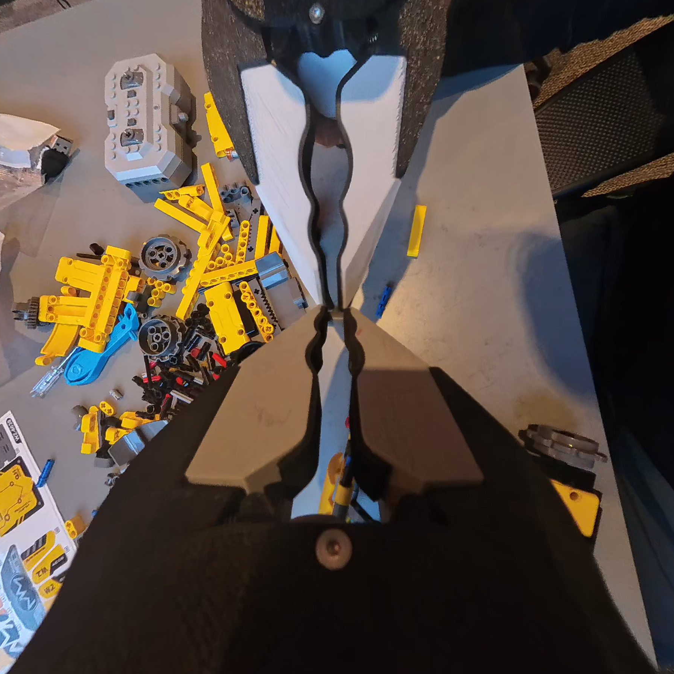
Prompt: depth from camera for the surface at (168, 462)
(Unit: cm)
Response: 6.7 centimetres

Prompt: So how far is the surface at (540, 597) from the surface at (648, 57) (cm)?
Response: 40.2 centimetres

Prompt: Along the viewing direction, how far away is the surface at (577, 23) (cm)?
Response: 22.6 centimetres

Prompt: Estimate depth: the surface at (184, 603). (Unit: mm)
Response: 44 millimetres

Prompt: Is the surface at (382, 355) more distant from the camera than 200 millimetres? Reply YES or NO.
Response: NO

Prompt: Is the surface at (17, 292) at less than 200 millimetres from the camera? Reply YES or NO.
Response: NO

